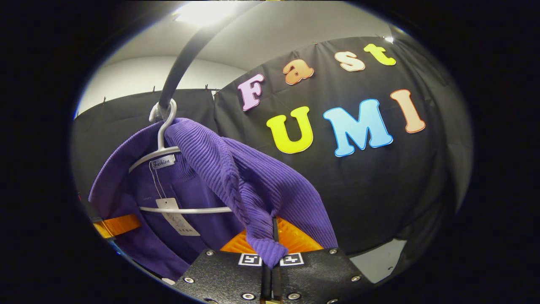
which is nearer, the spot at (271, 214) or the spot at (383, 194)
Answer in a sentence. Out of the spot at (271, 214) and the spot at (383, 194), closest to the camera is the spot at (271, 214).
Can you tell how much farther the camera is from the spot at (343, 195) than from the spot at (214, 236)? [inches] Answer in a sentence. The spot at (343, 195) is farther from the camera than the spot at (214, 236) by 27.4 inches.
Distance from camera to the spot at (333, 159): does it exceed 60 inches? no
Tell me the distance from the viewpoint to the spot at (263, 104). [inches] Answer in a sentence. The z-distance from the camera to the spot at (263, 104) is 44.3 inches.
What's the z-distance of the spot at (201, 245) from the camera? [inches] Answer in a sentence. The scene depth at the spot at (201, 245) is 6.1 inches.
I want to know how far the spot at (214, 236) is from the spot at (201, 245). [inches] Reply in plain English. Straight-line distance, the spot at (214, 236) to the spot at (201, 245): 1.9 inches.
